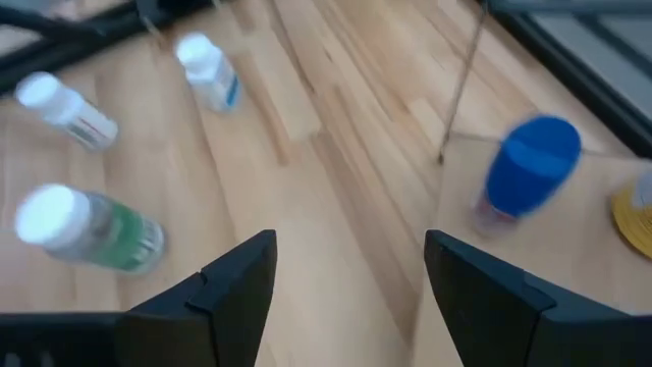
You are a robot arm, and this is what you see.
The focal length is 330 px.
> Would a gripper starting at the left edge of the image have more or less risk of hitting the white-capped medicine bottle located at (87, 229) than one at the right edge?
more
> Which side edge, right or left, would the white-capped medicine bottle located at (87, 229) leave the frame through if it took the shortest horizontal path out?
left
